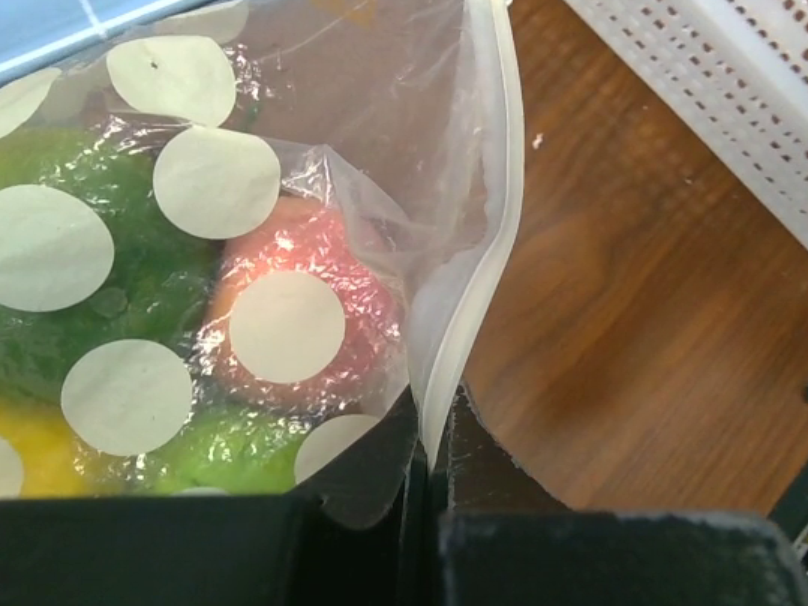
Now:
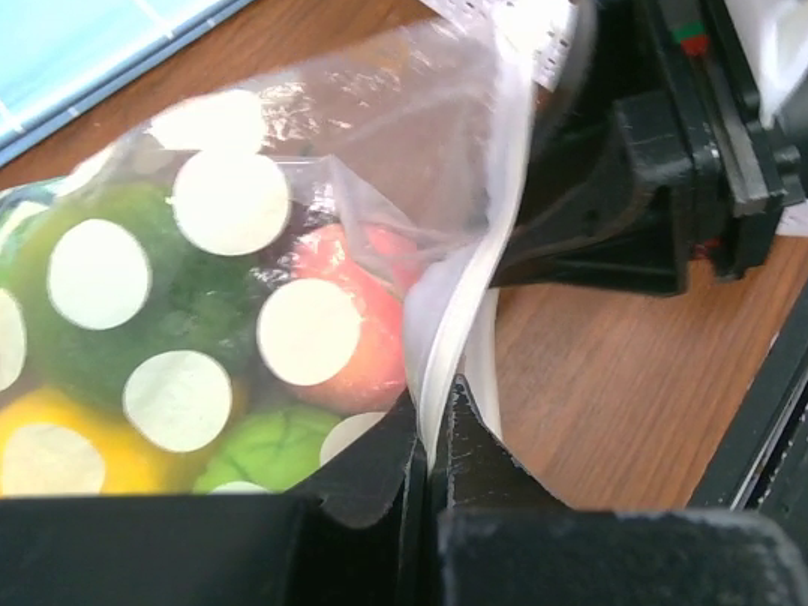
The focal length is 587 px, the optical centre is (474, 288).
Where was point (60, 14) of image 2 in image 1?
out of view
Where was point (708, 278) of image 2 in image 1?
[790, 326]
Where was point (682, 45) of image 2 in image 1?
out of view
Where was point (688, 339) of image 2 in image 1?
[760, 388]
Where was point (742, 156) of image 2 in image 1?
out of view
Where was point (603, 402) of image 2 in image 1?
[661, 439]
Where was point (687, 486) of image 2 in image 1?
hidden
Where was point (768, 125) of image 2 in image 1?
out of view
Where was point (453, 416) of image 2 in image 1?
on the gripper
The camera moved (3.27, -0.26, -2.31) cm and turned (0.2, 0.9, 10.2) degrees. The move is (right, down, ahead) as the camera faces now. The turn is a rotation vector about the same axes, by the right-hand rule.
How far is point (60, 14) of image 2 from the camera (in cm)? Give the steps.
Match in image 1: out of view, so can't triangulate
Depth ≈ 29.0 cm
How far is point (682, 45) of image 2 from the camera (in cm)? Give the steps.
Match in image 1: out of view, so can't triangulate
Depth ≈ 13.7 cm
